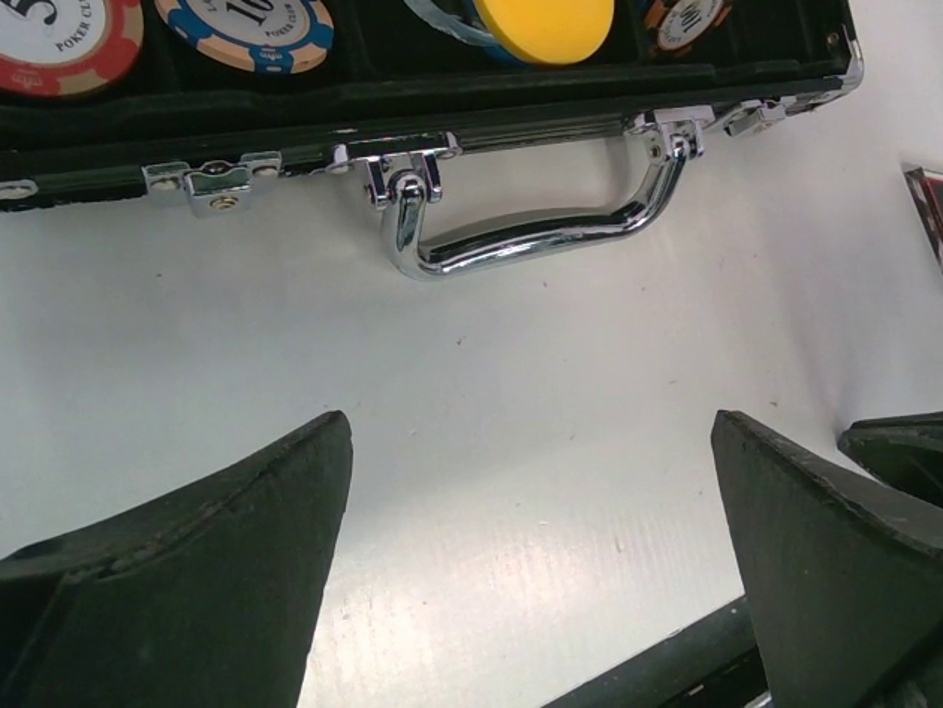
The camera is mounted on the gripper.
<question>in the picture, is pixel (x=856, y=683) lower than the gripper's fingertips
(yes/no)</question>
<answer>yes</answer>
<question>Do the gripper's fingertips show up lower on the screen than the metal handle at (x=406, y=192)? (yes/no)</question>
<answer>yes</answer>
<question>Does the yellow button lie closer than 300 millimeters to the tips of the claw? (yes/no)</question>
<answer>yes</answer>
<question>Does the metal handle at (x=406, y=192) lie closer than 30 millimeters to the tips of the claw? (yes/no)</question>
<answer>no</answer>
